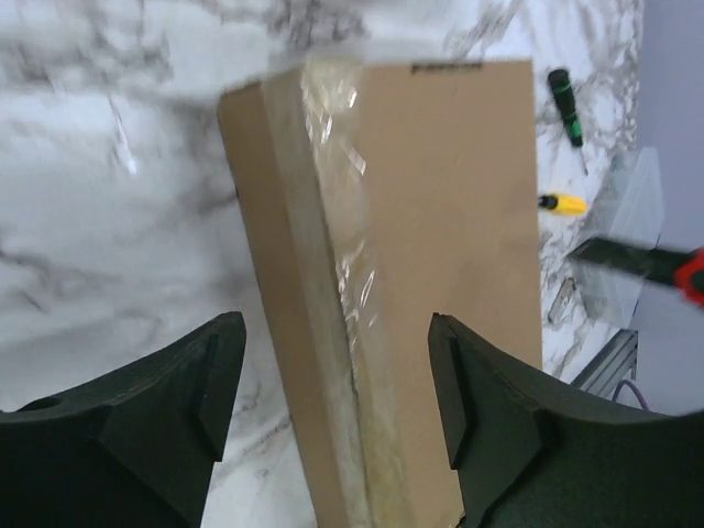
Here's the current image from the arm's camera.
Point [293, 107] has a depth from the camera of 149 millimeters.
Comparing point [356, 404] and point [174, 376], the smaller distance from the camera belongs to point [174, 376].
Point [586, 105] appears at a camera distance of 483 millimeters.
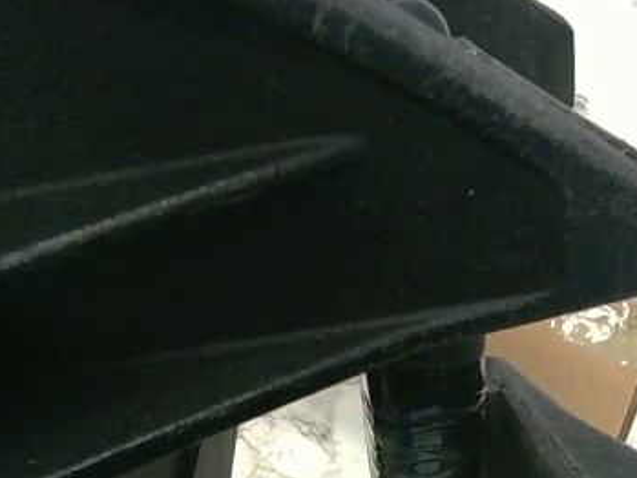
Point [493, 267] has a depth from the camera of 69 millimeters.
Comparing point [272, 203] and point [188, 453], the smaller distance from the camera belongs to point [272, 203].
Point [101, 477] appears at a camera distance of 73 millimeters.
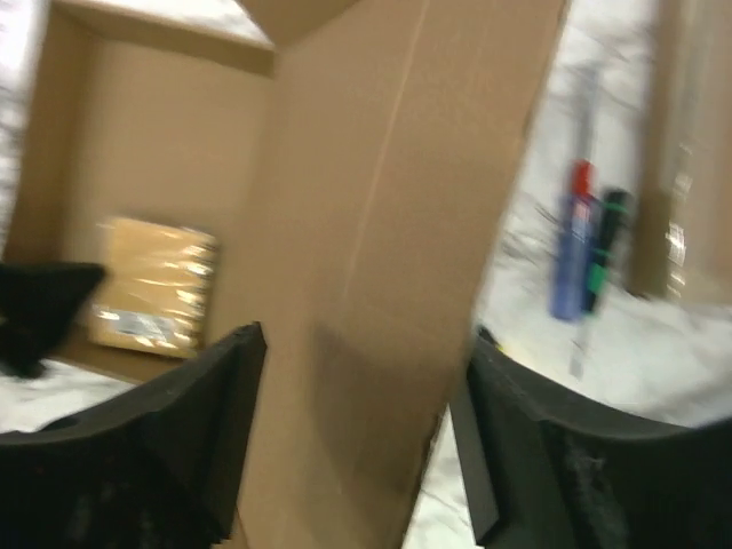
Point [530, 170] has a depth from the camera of 352 millimeters.
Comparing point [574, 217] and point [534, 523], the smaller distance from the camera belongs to point [534, 523].
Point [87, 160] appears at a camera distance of 390 millimeters.
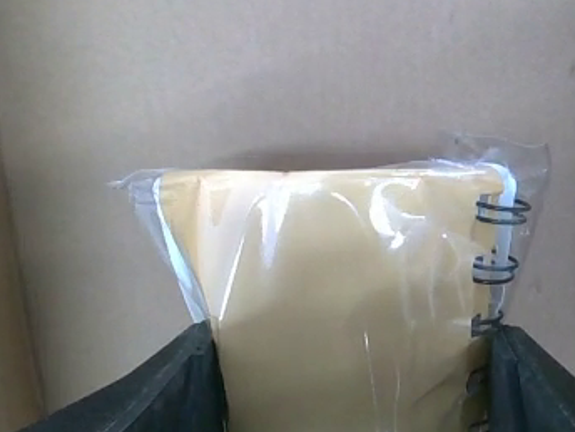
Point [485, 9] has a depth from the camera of 166 millimeters.
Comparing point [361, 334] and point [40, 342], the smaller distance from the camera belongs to point [361, 334].
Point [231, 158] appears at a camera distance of 185 millimeters.
